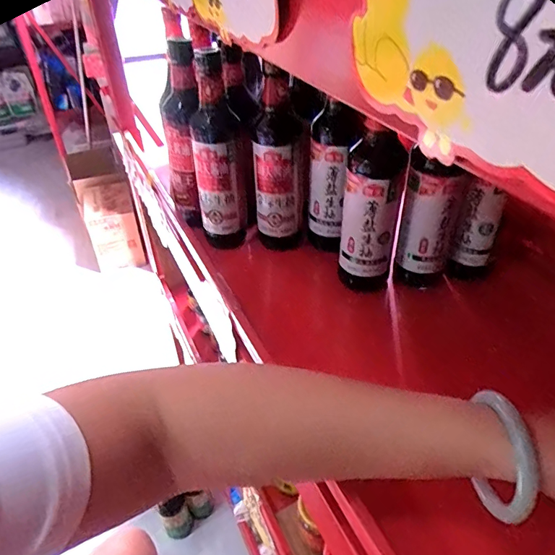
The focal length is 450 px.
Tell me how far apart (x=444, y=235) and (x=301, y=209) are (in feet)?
0.603

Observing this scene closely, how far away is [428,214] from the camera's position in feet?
1.631

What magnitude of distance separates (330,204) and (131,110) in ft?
1.682

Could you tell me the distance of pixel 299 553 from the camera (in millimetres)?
664

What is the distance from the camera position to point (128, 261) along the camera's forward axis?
1.996 m

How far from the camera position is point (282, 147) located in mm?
535

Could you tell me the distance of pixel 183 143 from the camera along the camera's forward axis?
1.987 ft

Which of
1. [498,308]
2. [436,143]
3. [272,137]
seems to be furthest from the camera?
[498,308]

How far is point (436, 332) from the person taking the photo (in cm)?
61.1

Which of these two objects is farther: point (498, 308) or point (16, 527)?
point (498, 308)

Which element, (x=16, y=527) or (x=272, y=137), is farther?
(x=272, y=137)

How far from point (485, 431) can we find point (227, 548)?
106.7 cm

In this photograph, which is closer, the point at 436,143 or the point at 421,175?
the point at 436,143

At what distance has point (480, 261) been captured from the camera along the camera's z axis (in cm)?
55.3

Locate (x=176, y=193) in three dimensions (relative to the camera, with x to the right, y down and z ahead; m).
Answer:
(-0.149, -0.125, 0.664)

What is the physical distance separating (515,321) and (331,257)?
258mm

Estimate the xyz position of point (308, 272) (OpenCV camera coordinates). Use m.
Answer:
(0.046, -0.007, 0.657)

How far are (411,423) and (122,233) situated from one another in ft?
5.834

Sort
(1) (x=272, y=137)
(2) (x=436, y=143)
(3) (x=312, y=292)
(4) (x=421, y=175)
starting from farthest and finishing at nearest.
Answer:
(3) (x=312, y=292) → (1) (x=272, y=137) → (4) (x=421, y=175) → (2) (x=436, y=143)

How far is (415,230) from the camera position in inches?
20.36

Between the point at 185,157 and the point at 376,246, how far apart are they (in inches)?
11.53

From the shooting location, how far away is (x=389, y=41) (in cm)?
12.9

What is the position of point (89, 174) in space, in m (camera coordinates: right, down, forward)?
(-0.878, -0.480, 2.092)
